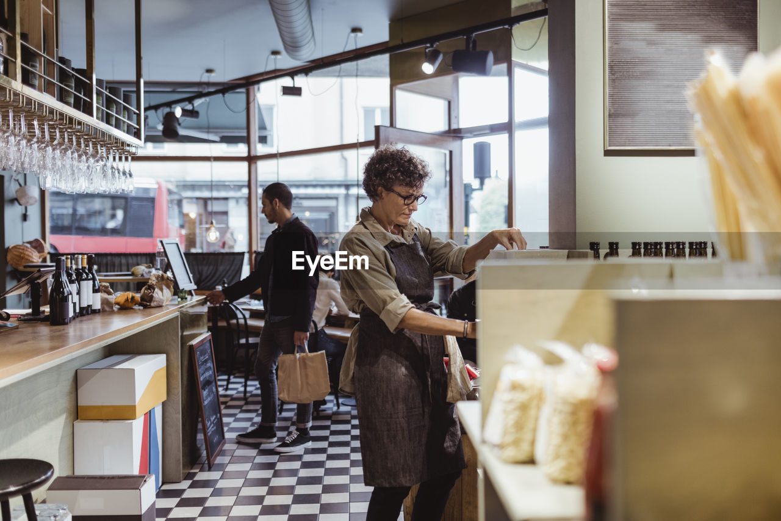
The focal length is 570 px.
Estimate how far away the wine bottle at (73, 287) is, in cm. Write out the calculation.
Endpoints: (69, 255), (77, 317)
Actual span ≈ 33.1 cm
Span in pixels = sqrt((77 - 69)^2 + (317 - 255)^2) = 63 px
Distance from the camera = focal length * actual span / span in pixels = 570 * 33.1 / 63 = 299.5 cm
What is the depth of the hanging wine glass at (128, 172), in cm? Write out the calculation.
Endpoints: (128, 156), (129, 193)
Actual span ≈ 26.0 cm
Span in pixels = sqrt((129 - 128)^2 + (193 - 156)^2) = 37 px
Distance from the camera = focal length * actual span / span in pixels = 570 * 26.0 / 37 = 400.5 cm
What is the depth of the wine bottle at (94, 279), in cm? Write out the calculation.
Endpoints: (91, 254), (96, 313)
Actual span ≈ 34.4 cm
Span in pixels = sqrt((96 - 91)^2 + (313 - 254)^2) = 59 px
Distance from the camera = focal length * actual span / span in pixels = 570 * 34.4 / 59 = 332.3 cm
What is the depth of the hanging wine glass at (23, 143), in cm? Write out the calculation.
Endpoints: (23, 114), (23, 172)
Actual span ≈ 30.5 cm
Span in pixels = 172 - 114 = 58 px
Distance from the camera = focal length * actual span / span in pixels = 570 * 30.5 / 58 = 299.7 cm
